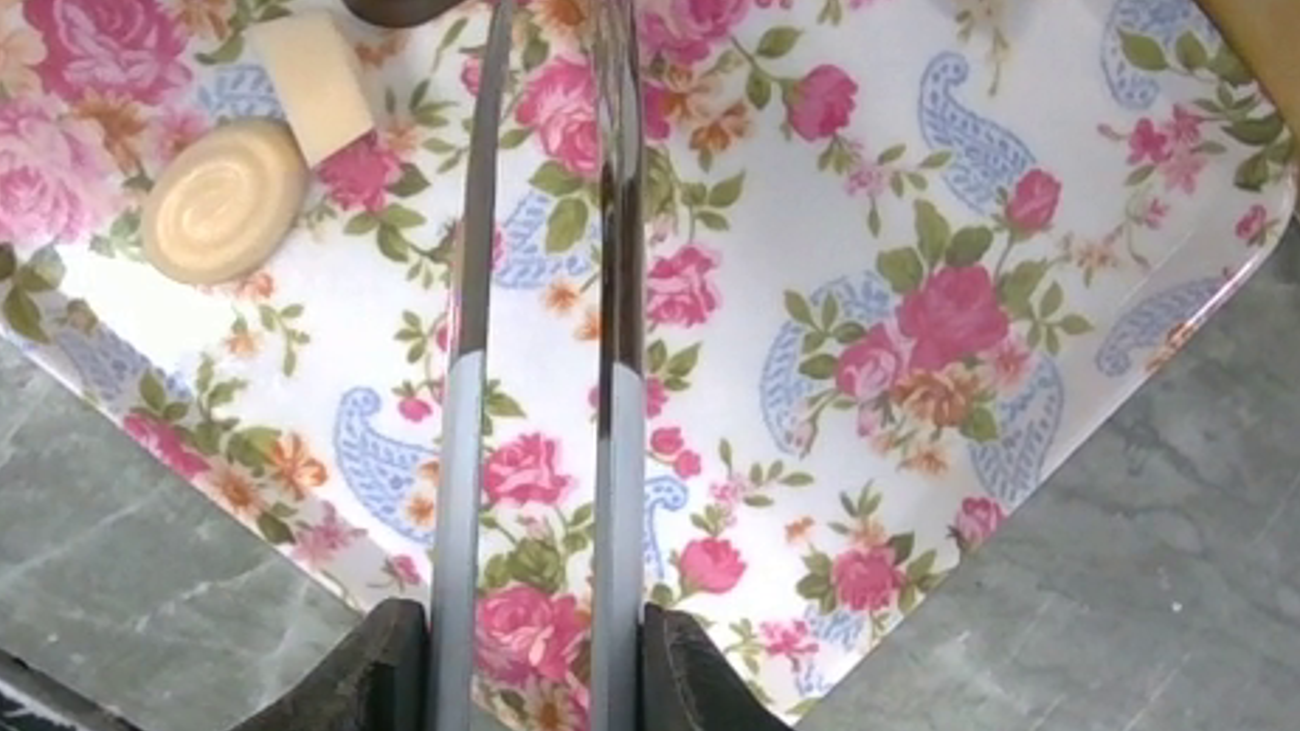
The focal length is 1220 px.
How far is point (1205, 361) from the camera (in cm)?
29.2
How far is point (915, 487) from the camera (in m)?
0.290
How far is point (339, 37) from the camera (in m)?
0.226
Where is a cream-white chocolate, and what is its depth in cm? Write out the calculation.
Position in the image: (223, 203)
Edges: (178, 156), (274, 251)
Span in pixels = √((274 − 178)² + (251 − 156)²) = 135 px
Physical span ≈ 2.6 cm
Distance = focal length × physical span / span in pixels = 1220 × 2.6 / 135 = 23.5 cm
